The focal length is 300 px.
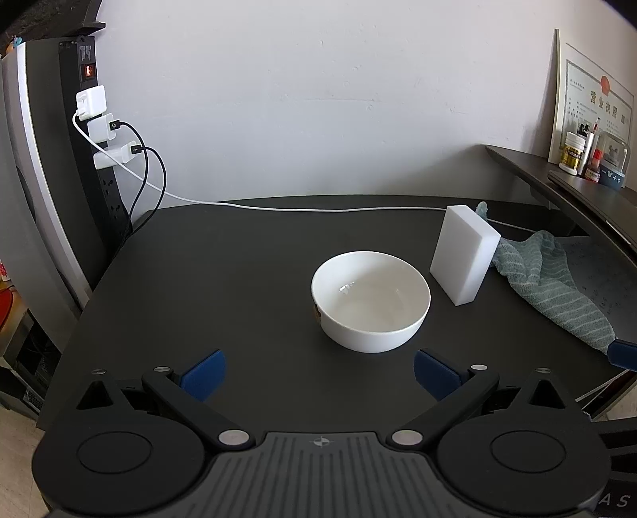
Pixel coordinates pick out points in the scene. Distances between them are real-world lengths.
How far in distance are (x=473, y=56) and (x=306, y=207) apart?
17.28 inches

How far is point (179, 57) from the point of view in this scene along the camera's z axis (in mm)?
358

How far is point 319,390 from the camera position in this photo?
24.9 centimetres

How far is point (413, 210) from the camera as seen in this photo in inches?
20.18

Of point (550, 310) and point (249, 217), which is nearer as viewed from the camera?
point (550, 310)

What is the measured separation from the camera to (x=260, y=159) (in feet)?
1.64

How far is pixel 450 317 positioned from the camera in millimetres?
316

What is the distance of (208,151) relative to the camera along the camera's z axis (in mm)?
478

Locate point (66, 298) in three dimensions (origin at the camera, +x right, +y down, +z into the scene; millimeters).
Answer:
(-415, 27, 376)

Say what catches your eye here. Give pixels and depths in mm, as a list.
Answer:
- dark worktop (223, 279): 360 mm

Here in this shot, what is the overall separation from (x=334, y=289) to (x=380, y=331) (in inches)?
2.47

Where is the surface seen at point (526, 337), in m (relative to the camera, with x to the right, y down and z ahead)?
(0.245, 0.065, 0.288)

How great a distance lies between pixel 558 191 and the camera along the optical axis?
1.070 feet

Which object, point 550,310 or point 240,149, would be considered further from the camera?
point 240,149

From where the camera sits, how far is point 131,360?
26.1 cm

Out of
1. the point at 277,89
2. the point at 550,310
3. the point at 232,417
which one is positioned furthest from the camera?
the point at 277,89

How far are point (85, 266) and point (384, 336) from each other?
472 mm

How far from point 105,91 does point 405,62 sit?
53.3 cm
